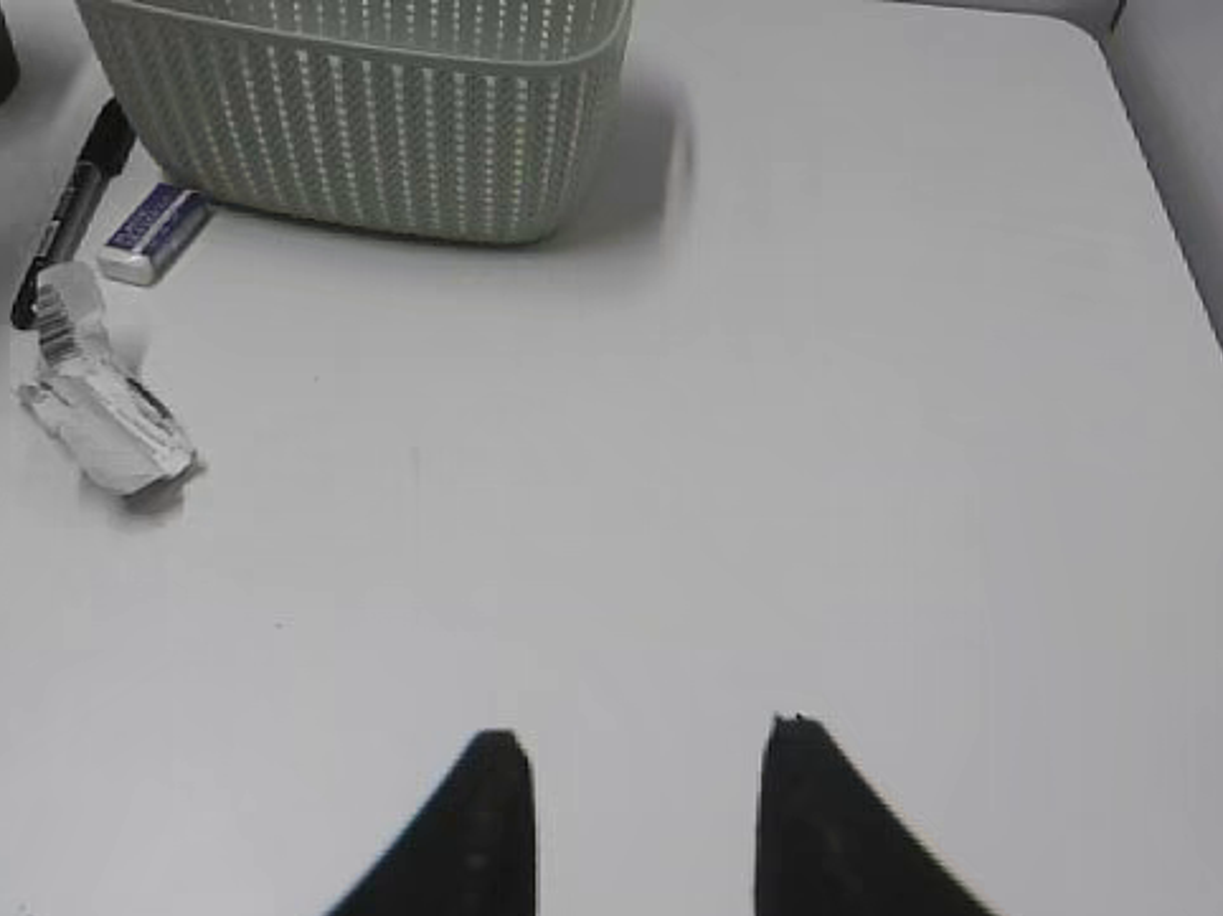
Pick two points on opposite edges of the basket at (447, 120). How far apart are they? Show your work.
True size ≈ 18.4 cm
Opposite edges: (133, 121), (610, 121)
Size in the image = 610 − 133 = 477 px
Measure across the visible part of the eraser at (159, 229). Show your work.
True size ≈ 4.9 cm
Opposite edges: (116, 281), (191, 191)
Size in the image = √((191 − 116)² + (281 − 191)²) = 117 px
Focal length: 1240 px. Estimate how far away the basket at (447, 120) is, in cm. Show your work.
Distance from the camera = focal length × true size / size in the image = 1240 × 18.4 / 477 = 47.8 cm
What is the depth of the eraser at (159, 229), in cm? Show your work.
Distance from the camera = focal length × true size / size in the image = 1240 × 4.9 / 117 = 51.9 cm
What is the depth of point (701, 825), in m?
0.364
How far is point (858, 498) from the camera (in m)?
0.448
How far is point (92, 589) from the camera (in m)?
0.395
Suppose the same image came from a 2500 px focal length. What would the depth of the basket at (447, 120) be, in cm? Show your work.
Distance from the camera = focal length × true size / size in the image = 2500 × 18.4 / 477 = 96.4 cm
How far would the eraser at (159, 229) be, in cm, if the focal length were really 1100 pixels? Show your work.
Distance from the camera = focal length × true size / size in the image = 1100 × 4.9 / 117 = 46.1 cm
